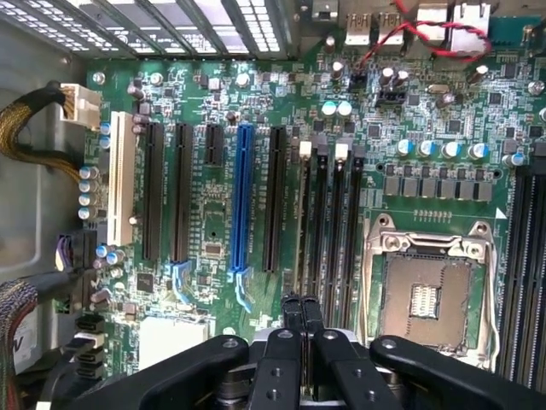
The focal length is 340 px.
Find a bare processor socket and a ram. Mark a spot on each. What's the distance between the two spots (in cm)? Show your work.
Bare processor socket: pixel (426, 295), depth ≈ 20.3 cm
Ram: pixel (304, 218), depth ≈ 21.0 cm
Offset across the image ≈ 8.7 cm
Depth offset = 21.0 - 20.3 = 0.7 cm
Straight-line distance = √(offset across the image² + depth offset²) = √(8.7² + 0.7²) = 8.7 cm
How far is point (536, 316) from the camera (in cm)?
19.3
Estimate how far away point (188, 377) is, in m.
0.086
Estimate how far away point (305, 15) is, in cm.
18.8
